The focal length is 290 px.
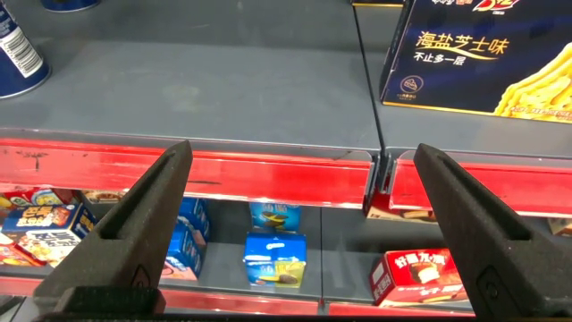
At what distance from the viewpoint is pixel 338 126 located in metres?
0.240

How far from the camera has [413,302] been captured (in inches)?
20.44

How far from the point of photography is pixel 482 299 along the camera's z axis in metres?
0.082

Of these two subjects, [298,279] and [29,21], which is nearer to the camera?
[29,21]

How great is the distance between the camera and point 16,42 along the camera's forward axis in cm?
24.8

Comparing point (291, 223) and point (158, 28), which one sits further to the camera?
point (291, 223)

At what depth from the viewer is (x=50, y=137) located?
233 mm

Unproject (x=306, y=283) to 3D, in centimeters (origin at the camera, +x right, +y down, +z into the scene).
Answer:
(4.2, 24.4, 57.4)

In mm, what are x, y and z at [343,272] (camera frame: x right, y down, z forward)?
(119, 227, 589)

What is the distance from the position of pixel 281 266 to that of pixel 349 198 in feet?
0.962

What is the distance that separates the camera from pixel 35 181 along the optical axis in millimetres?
245

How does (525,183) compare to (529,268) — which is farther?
(525,183)

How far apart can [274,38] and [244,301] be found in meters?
0.478

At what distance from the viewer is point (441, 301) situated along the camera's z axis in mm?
523

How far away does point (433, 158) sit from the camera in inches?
4.36

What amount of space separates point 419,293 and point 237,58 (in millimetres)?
468

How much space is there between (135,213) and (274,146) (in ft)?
0.491

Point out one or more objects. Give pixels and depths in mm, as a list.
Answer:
- red lip (267, 165): 224 mm
